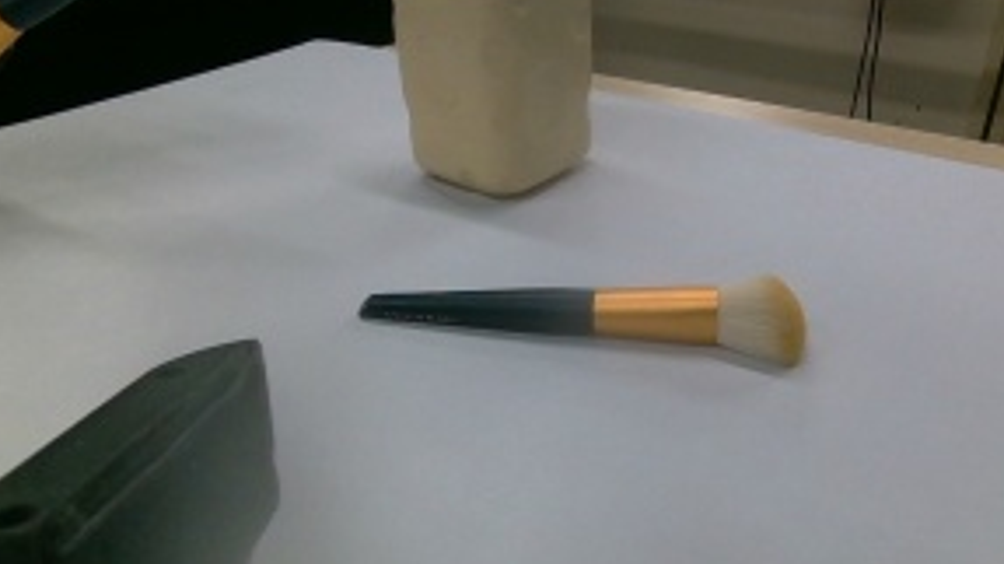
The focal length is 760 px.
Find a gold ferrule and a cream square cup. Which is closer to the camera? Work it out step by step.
Gold ferrule: pixel (638, 313), depth ≈ 28.3 cm
Cream square cup: pixel (495, 40), depth ≈ 34.9 cm
Comparison: 28.3 < 34.9
Answer: gold ferrule
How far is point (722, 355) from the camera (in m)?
0.282
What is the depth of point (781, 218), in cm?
37.3
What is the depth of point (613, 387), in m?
0.268
